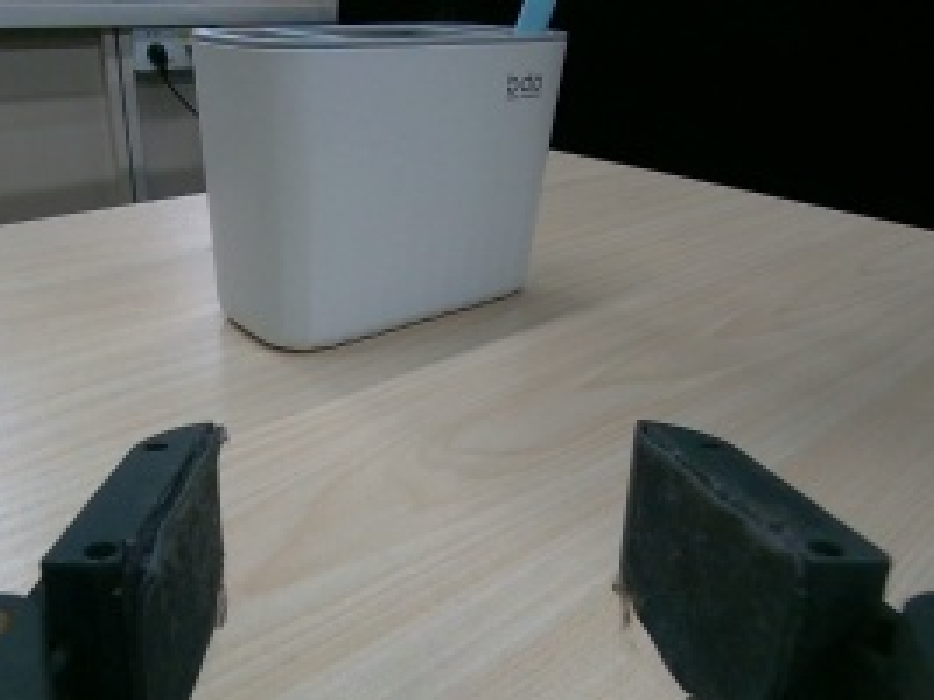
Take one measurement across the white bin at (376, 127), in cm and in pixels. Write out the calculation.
Actual size ≈ 14.1 cm
Edges: (208, 187), (540, 187)
Size in pixels = 540 - 208 = 332 px
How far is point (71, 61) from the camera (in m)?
1.470
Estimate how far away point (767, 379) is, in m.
0.293
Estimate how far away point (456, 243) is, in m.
0.316
